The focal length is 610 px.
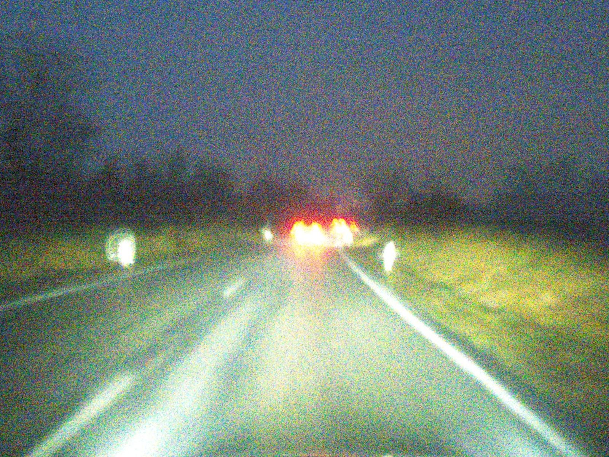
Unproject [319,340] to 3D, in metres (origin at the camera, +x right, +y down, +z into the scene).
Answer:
(0.19, 1.42, 8.19)

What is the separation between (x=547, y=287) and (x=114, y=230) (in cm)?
2605

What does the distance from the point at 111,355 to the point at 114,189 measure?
30545 mm

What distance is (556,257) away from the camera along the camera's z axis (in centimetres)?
1687

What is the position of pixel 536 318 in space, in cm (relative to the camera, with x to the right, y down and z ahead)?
(442, 163, 1169)

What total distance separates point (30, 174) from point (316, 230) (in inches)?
775

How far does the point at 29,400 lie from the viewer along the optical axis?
538 cm

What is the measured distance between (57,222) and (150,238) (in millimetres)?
9673

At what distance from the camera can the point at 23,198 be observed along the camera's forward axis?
2668 centimetres

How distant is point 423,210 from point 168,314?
22.5 m

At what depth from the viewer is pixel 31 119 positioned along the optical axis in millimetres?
32738

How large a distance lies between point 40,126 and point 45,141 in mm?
942

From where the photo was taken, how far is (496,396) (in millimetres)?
6070

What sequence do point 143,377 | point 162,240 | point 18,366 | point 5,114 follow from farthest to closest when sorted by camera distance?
point 162,240, point 5,114, point 18,366, point 143,377

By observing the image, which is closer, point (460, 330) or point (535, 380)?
point (535, 380)

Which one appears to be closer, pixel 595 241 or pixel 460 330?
pixel 460 330

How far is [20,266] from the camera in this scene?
1980 centimetres

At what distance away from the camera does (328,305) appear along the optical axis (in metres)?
12.2

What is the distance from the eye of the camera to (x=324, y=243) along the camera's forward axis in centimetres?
4514

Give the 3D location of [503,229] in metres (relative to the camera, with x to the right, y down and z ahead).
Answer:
(8.17, 0.05, 25.17)

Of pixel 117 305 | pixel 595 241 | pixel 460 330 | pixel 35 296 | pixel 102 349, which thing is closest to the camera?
pixel 102 349

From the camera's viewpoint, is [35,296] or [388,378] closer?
[388,378]

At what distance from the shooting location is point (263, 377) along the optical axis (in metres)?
6.29
